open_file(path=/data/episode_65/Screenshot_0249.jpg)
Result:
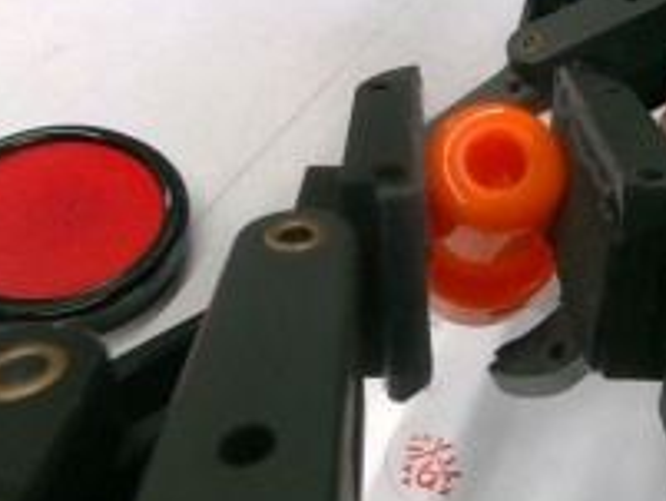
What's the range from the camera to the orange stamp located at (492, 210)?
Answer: 9.4cm
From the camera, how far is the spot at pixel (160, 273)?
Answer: 20.2cm
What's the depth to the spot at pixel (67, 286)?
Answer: 19.7cm
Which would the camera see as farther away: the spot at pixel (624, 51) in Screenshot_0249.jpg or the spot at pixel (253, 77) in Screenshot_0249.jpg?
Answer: the spot at pixel (253, 77) in Screenshot_0249.jpg
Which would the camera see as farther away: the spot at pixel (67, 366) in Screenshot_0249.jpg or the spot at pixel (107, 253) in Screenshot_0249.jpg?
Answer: the spot at pixel (107, 253) in Screenshot_0249.jpg
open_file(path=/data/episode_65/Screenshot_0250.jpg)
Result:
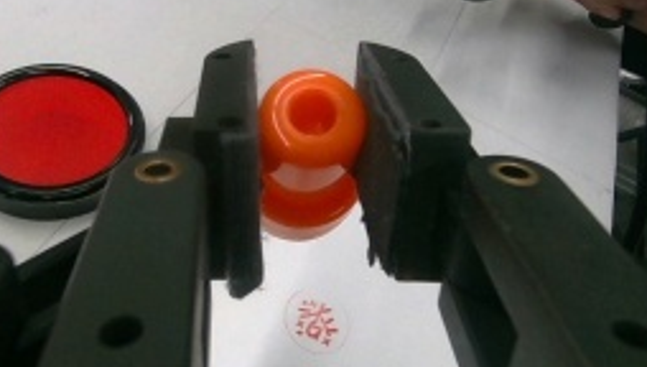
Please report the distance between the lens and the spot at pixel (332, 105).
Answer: 10.2cm
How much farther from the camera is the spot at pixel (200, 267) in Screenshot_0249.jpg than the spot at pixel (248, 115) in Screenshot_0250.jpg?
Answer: 13.3cm
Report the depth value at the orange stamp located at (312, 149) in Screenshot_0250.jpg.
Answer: 9.9cm
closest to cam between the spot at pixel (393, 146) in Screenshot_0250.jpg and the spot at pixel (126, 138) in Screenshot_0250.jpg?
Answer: the spot at pixel (393, 146) in Screenshot_0250.jpg
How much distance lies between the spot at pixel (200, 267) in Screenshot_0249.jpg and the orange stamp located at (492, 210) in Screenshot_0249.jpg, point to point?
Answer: 13.6cm
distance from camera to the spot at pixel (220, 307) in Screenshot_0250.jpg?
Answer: 19.2cm
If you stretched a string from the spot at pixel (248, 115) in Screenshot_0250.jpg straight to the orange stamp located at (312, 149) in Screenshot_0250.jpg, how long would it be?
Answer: 1.8cm
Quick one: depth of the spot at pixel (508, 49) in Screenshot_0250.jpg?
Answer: 34.7cm
